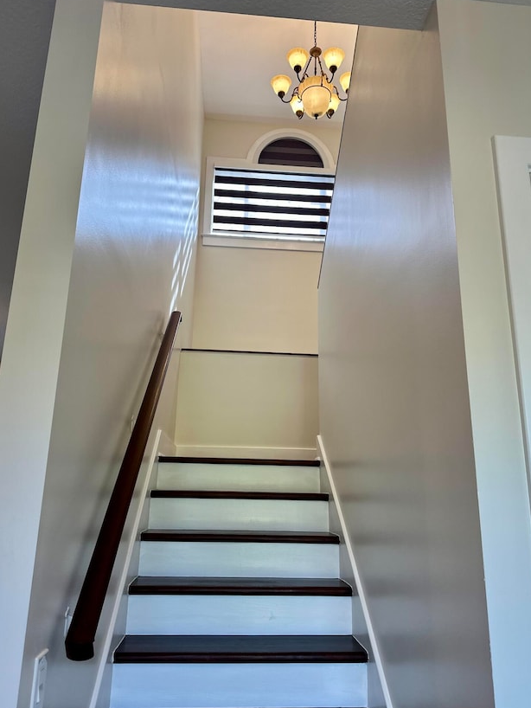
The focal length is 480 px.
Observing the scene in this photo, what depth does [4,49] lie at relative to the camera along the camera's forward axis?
1549 millimetres

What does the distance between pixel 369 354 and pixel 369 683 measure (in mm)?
1113

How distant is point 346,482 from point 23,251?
1.60 meters

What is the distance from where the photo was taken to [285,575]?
204 cm

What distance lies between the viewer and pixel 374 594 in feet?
5.41

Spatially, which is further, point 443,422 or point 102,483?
point 102,483

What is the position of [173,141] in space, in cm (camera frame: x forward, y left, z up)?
(278, 53, 122)

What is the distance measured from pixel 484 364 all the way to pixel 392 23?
1.01 metres

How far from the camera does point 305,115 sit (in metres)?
5.14

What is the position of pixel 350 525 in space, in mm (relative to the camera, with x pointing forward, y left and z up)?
(1999, -353, -712)

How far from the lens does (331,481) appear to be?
2.40m

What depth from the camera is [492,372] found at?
40.6 inches

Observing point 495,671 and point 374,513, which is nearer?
point 495,671

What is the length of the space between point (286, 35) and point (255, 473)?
401 centimetres

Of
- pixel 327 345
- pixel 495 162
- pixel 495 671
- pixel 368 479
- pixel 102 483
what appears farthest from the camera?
pixel 327 345

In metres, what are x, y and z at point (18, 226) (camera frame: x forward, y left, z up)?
(2.62, 1.35, 0.70)

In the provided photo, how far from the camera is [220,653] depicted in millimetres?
1588

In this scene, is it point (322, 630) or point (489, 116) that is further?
point (322, 630)

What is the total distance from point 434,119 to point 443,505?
3.15 feet

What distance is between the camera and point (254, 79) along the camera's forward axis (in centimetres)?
484

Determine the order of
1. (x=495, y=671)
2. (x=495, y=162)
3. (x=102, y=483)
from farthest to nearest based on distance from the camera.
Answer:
(x=102, y=483) > (x=495, y=162) > (x=495, y=671)

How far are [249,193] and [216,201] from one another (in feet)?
1.17

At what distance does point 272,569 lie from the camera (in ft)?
6.68
